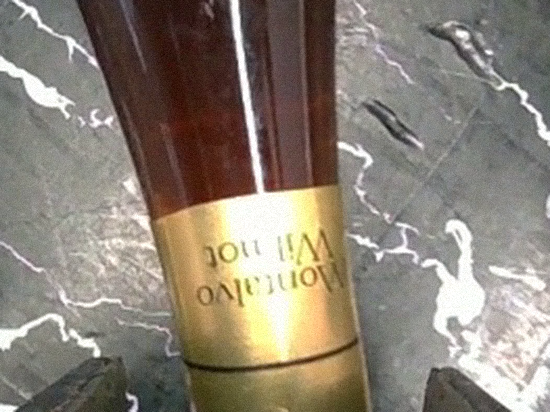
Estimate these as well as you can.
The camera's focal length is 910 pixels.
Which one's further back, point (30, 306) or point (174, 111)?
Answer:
point (30, 306)
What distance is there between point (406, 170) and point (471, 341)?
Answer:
3.7 centimetres
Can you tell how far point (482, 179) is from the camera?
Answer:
18.2 centimetres
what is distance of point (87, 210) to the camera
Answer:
18.1 centimetres
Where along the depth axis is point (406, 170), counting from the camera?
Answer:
18.2 centimetres
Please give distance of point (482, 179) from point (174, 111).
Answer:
7.7 centimetres
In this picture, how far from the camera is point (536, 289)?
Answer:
18.1 centimetres
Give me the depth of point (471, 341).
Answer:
18.0 centimetres
